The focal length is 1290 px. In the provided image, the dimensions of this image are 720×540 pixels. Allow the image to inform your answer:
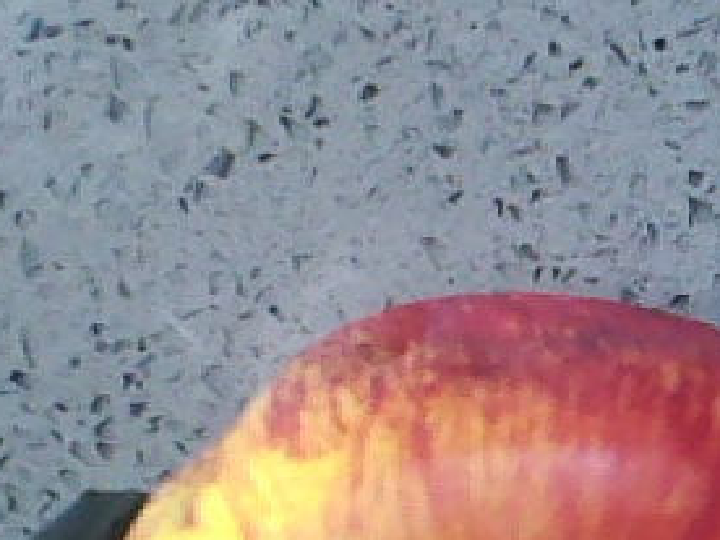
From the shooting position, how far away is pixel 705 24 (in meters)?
0.143

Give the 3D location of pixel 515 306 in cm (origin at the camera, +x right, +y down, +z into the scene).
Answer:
(1.3, 0.3, 10.8)

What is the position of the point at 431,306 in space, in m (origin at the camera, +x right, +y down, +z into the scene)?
(0.006, 0.003, 0.109)

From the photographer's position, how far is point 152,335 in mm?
150

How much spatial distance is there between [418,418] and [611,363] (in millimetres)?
16

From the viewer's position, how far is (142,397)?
0.151 m

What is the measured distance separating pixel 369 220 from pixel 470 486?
6.3 cm

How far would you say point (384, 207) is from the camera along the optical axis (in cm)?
14.7

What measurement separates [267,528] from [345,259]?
0.060 metres

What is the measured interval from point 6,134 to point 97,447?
0.036m

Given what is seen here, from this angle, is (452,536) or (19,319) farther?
(19,319)

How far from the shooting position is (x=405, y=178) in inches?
5.78

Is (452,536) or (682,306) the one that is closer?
(452,536)

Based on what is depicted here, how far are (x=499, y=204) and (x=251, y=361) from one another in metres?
0.034

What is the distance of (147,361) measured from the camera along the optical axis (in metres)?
0.150

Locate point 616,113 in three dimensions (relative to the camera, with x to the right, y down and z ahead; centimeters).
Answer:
(2.9, -1.8, 14.5)

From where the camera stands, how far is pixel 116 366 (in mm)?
151

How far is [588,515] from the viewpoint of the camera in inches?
3.41

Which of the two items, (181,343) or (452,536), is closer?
(452,536)

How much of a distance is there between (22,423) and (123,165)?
3.2cm

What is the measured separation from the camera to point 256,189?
0.483ft
